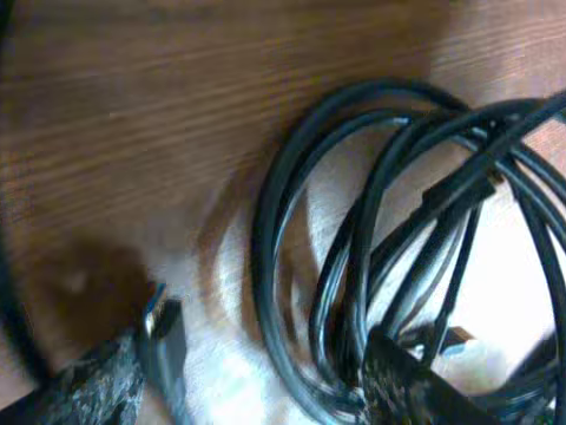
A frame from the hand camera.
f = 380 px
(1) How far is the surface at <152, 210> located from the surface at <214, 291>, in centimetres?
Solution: 3.3
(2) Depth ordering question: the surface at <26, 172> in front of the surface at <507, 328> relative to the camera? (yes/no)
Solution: Yes
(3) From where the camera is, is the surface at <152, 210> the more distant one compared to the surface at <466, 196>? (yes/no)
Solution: No
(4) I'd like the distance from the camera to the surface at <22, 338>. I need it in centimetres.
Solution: 8.3
